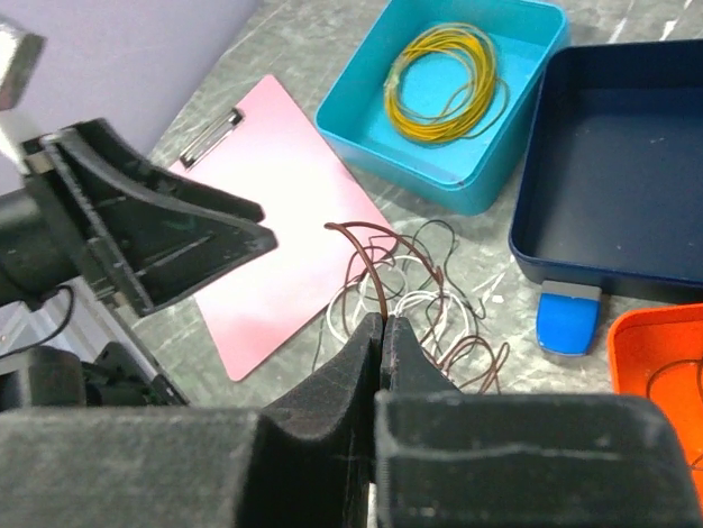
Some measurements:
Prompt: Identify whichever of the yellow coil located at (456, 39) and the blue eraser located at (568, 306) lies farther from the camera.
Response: yellow coil

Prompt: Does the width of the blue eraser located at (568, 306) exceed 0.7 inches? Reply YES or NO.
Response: YES

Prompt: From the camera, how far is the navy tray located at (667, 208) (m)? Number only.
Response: 0.374

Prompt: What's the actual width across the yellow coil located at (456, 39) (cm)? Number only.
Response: 11.6

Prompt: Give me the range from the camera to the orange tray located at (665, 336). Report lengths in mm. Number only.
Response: 345

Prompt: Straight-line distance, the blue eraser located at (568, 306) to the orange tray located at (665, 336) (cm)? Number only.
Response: 6.9

